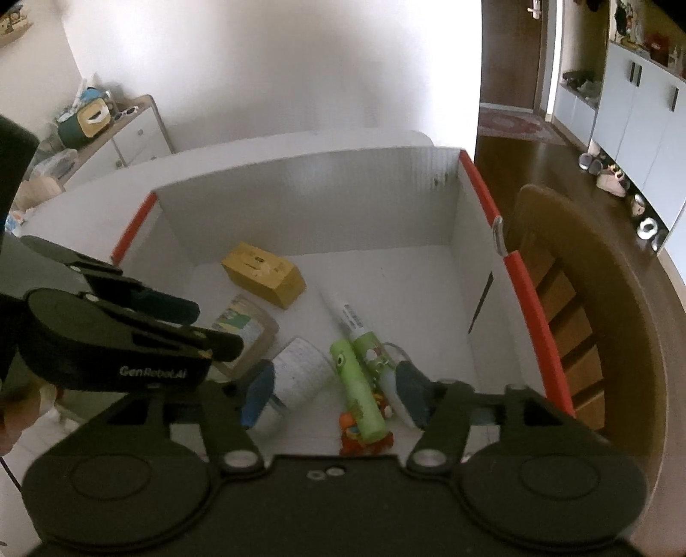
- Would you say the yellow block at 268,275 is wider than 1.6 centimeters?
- yes
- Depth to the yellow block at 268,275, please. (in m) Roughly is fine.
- 0.26 meters.
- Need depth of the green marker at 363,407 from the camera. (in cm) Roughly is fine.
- Around 19 centimeters.
